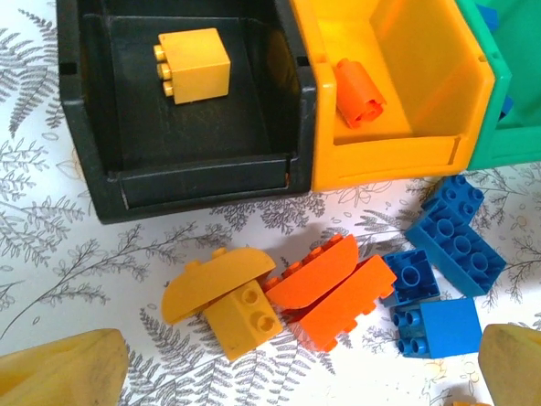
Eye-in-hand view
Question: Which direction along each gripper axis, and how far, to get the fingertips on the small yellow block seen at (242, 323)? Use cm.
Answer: Left 3 cm / down 6 cm / forward 7 cm.

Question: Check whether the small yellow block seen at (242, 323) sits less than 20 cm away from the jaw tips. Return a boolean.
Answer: True

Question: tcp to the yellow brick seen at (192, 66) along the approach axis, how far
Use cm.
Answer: 17 cm.

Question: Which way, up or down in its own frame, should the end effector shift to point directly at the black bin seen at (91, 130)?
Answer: Up.

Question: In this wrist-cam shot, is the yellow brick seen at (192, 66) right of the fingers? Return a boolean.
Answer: False

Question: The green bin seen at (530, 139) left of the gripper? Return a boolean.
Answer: False

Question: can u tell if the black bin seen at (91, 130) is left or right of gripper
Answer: Left.

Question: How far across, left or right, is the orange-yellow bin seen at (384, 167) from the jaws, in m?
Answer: Right 0.06 m.

